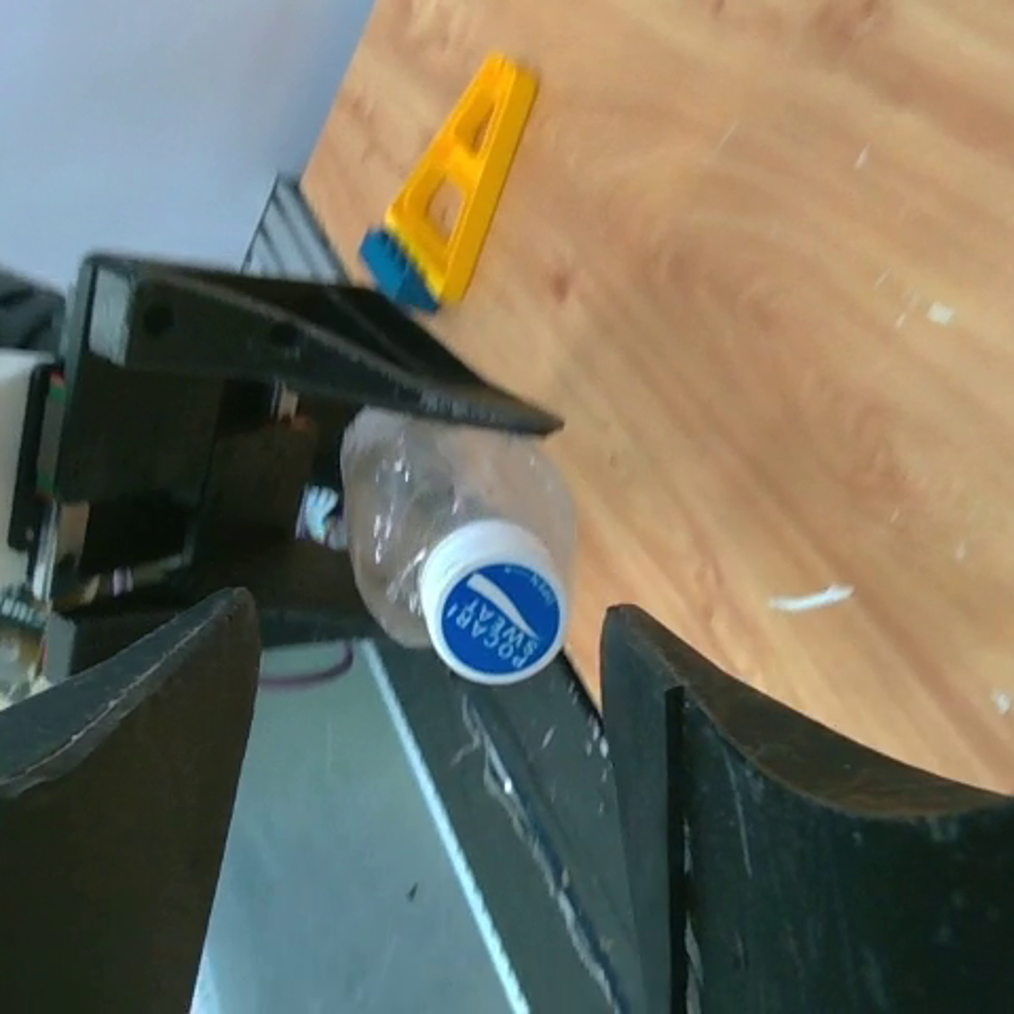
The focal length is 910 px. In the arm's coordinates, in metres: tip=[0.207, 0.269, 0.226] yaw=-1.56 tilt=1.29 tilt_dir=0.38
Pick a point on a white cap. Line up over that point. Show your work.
White cap: at (493, 586)
Where the gripper would land: (990, 658)
Offset right in the image ≈ -0.018 m
Offset up in the image ≈ 0.009 m
Image right, in the arm's axes = (cos(yaw), sin(yaw)) = (cos(-1.56), sin(-1.56)) = (0.011, -1.000)
Image up, in the arm's axes = (-sin(yaw), cos(yaw)) = (1.000, 0.011)
Move = offset right * image right + offset up * image up = -0.018 * (0.011, -1.000) + 0.009 * (1.000, 0.011) = (0.009, 0.018) m
New position = tip + move = (0.207, 0.269) + (0.009, 0.018) = (0.216, 0.287) m
Distance to move = sqrt(0.009^2 + 0.018^2) = 0.02012 m
Lined up to begin with (within 0.02 m)? 0.02012 >= 0.02, so no
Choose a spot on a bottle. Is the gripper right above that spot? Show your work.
Bottle: at (461, 522)
Where the gripper would land: (990, 658)
Offset right in the image ≈ -0.039 m
Offset up in the image ≈ 0.026 m
Image right, in the arm's axes = (cos(yaw), sin(yaw)) = (cos(-1.56), sin(-1.56)) = (0.011, -1.000)
Image up, in the arm's axes = (-sin(yaw), cos(yaw)) = (1.000, 0.011)
Move = offset right * image right + offset up * image up = -0.039 * (0.011, -1.000) + 0.026 * (1.000, 0.011) = (0.026, 0.039) m
New position = tip + move = (0.207, 0.269) + (0.026, 0.039) = (0.233, 0.308) m
Distance to move = sqrt(0.026^2 + 0.039^2) = 0.047 m
Lined up (within 0.02 m)? 0.047 >= 0.02, so no
